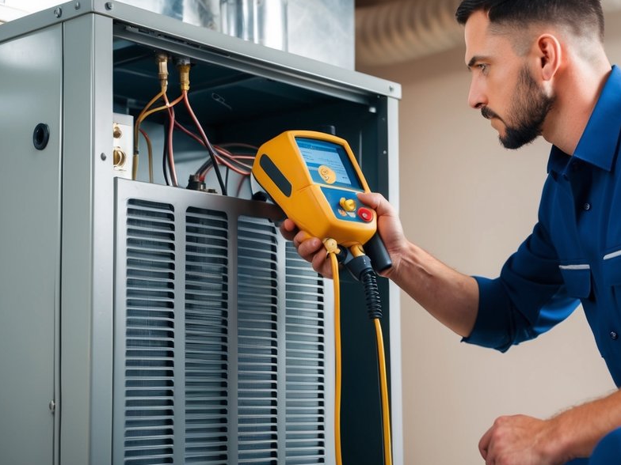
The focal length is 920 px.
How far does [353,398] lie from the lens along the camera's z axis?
1.71 metres

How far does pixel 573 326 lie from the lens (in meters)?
2.99

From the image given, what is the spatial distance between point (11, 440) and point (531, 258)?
33.6 inches

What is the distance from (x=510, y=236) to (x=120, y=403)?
7.05 feet

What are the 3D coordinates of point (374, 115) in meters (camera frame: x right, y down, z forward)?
(0.12, -0.22, 1.75)

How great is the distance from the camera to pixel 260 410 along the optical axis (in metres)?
1.48

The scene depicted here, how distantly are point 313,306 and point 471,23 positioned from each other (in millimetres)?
538

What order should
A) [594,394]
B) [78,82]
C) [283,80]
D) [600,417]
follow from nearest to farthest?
[600,417] → [78,82] → [283,80] → [594,394]

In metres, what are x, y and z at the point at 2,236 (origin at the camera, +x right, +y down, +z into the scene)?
(-0.45, 0.01, 1.38)

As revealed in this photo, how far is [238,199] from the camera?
4.81 ft

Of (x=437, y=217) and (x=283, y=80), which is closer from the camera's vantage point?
(x=283, y=80)

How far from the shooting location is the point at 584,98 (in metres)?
1.35

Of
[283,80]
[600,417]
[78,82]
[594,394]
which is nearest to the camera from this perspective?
[600,417]

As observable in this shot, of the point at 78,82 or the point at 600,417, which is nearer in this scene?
the point at 600,417

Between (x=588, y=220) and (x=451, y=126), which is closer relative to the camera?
(x=588, y=220)

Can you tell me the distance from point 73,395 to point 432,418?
2.29 m

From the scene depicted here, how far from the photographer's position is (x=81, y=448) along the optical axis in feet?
3.99

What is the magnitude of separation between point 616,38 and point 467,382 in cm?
128

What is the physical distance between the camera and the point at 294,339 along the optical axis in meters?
1.53

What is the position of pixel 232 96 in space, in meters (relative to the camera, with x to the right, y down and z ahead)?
(-0.15, -0.26, 1.74)

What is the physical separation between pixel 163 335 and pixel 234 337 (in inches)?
5.2

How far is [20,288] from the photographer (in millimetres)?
1332

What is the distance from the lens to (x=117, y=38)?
4.41ft
